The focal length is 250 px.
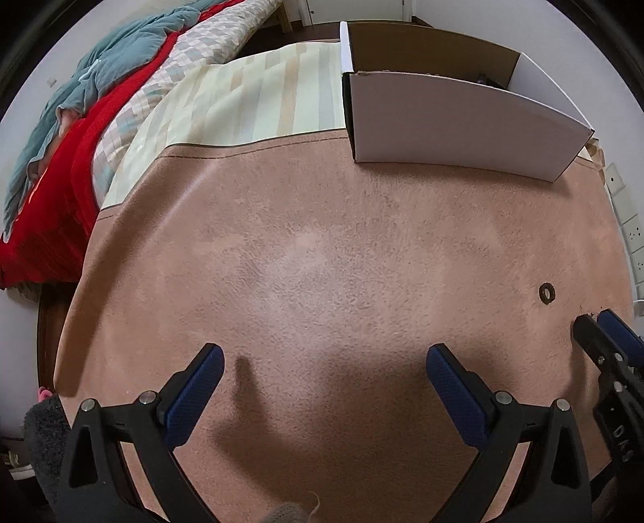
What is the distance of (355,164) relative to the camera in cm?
15.5

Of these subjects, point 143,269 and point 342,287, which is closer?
point 342,287

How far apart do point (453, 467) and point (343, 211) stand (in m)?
0.167

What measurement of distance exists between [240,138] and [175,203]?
76mm

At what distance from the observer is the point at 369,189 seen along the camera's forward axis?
14.8 centimetres

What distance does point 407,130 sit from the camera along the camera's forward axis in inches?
4.79

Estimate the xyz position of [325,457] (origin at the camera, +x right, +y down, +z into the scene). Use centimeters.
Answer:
(0.1, 9.8, 10.5)

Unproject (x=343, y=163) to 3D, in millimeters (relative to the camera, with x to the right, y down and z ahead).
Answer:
(13, -75, 157)

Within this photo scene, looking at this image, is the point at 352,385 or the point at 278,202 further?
the point at 278,202

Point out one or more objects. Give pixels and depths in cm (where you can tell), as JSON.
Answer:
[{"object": "box", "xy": [455, 120], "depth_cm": 10.7}, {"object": "bed", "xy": [72, 133]}]

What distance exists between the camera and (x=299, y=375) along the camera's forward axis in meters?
0.121

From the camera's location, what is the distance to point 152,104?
247mm

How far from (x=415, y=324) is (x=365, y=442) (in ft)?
0.225

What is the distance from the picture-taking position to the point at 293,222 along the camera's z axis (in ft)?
0.485

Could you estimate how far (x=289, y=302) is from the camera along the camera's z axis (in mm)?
133

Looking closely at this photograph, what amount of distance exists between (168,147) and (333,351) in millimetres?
200

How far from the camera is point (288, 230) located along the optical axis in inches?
5.76

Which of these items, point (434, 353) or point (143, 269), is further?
point (143, 269)
